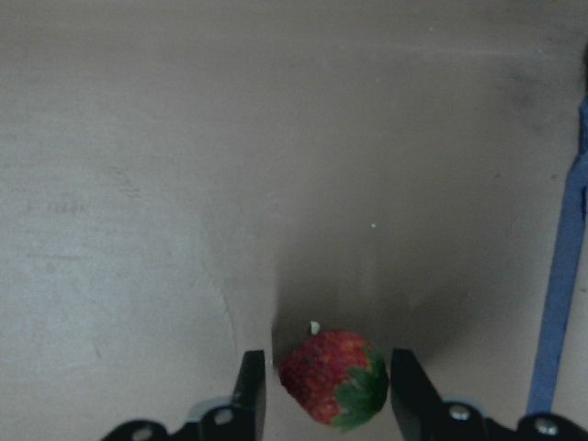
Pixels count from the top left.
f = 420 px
Depth-wise, of the surface at (435, 41) and the surface at (420, 411), the nearer is the surface at (420, 411).
